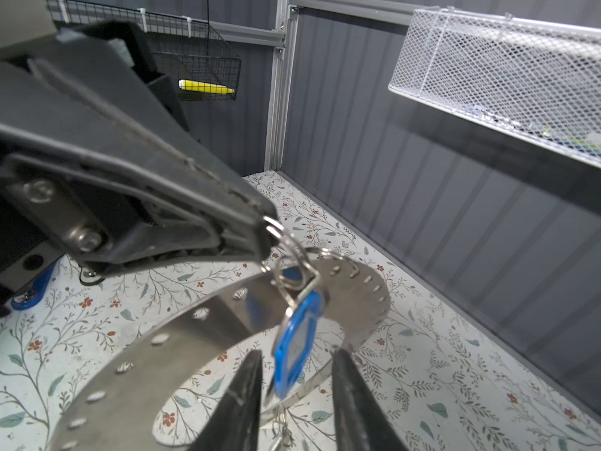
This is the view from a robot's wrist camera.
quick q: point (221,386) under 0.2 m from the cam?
no
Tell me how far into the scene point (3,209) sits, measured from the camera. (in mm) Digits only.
79
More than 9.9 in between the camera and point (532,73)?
yes
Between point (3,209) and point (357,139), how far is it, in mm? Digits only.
661
